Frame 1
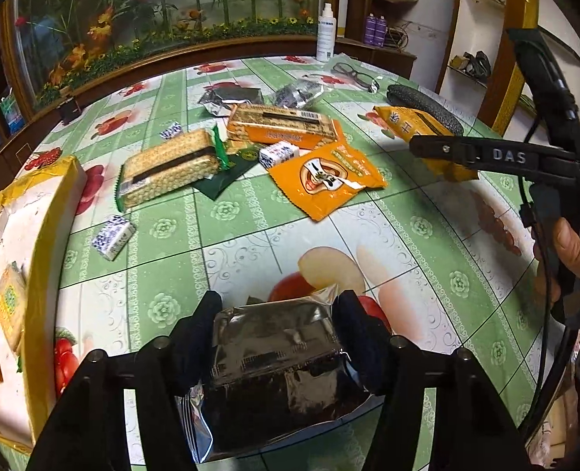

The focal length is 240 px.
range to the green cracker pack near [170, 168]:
6.7 inches
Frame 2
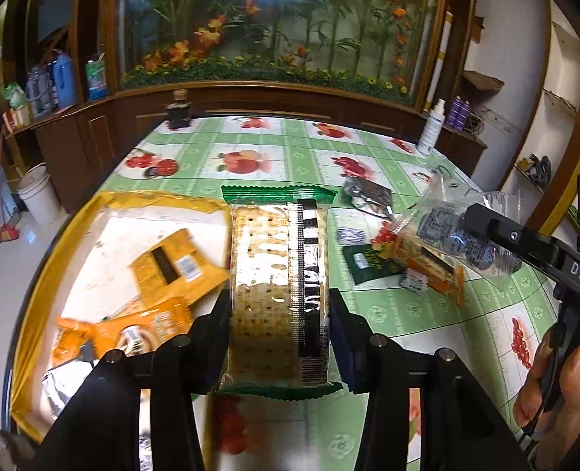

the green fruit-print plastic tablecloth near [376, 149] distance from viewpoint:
20.8 inches
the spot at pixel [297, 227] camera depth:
4.4 inches
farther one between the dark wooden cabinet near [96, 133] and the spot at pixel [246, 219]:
the dark wooden cabinet near [96, 133]
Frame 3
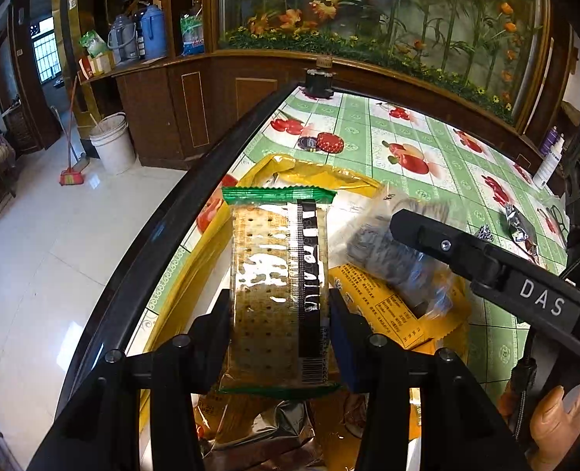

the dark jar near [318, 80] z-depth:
16.3 inches
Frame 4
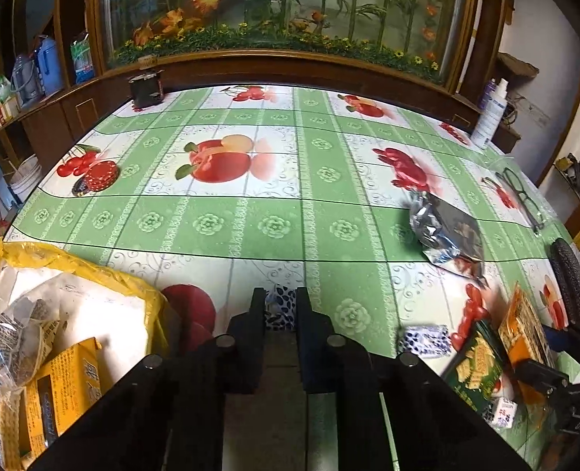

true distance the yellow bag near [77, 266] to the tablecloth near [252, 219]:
4.9 inches
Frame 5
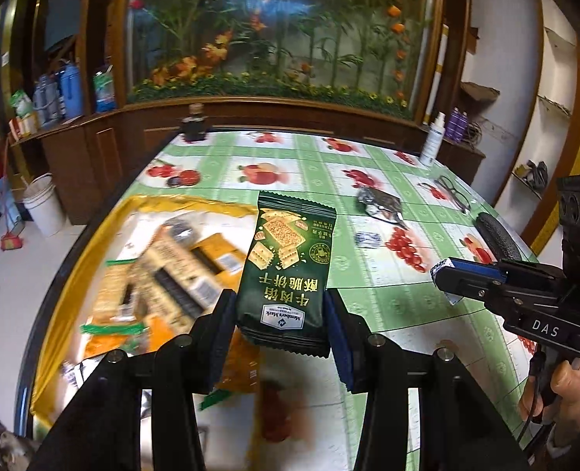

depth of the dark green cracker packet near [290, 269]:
4.9 inches
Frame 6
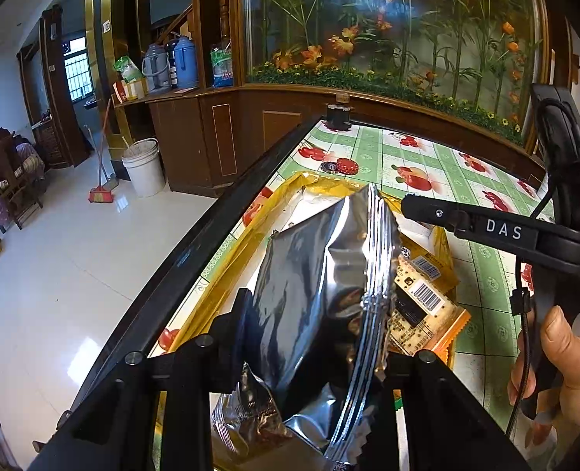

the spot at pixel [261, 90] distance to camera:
44.9 inches
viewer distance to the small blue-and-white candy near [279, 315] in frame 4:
5.2 inches
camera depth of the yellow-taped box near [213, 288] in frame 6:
6.6 inches
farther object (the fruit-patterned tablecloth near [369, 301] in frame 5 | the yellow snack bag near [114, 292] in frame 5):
the fruit-patterned tablecloth
